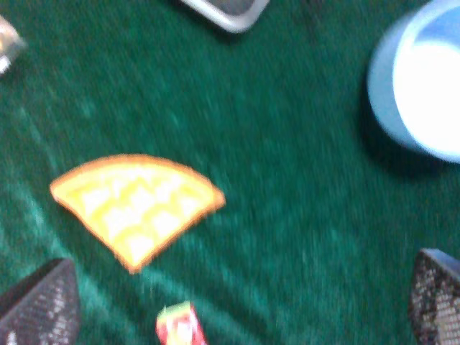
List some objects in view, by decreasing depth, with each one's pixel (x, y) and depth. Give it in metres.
1. blue cup: [413, 80]; 0.337 m
2. red and white object: [178, 324]; 0.328 m
3. waffle slice: [136, 205]; 0.301 m
4. clear plastic wrapped item: [11, 44]; 0.289 m

